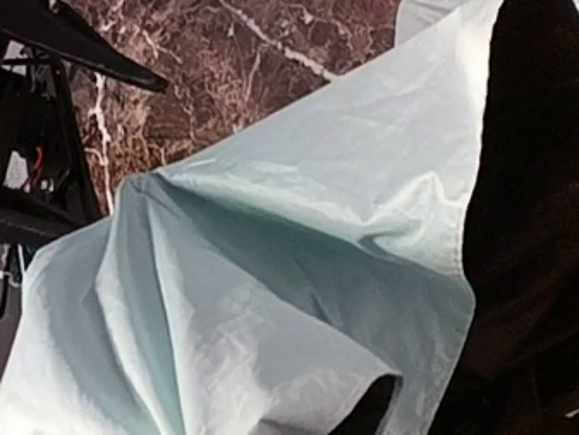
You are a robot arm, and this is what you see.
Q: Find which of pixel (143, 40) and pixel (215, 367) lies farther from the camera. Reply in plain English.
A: For pixel (143, 40) versus pixel (215, 367), the deeper object is pixel (143, 40).
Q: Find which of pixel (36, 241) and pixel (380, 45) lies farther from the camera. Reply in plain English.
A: For pixel (36, 241) versus pixel (380, 45), the deeper object is pixel (380, 45).
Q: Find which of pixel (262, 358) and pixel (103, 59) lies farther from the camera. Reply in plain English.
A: For pixel (262, 358) versus pixel (103, 59), the deeper object is pixel (103, 59).
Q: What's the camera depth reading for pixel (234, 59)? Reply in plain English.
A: Pixel (234, 59) appears at a camera distance of 38.7 cm.
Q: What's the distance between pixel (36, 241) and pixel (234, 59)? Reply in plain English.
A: The distance separating pixel (36, 241) and pixel (234, 59) is roughly 23.2 cm.
